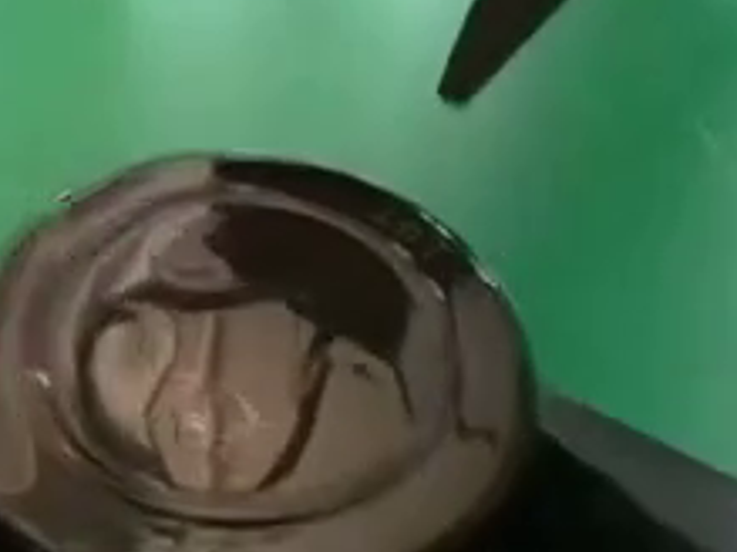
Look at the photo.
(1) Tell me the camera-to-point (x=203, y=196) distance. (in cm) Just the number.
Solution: 9.5
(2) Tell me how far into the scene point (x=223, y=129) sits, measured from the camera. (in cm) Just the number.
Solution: 25.0
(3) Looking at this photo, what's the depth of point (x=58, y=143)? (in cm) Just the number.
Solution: 24.1
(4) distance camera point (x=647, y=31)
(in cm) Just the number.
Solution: 29.1
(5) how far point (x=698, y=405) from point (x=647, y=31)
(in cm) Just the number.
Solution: 11.5
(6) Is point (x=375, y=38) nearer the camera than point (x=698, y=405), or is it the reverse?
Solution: point (x=698, y=405)
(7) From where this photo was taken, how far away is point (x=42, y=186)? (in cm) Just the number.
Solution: 23.2
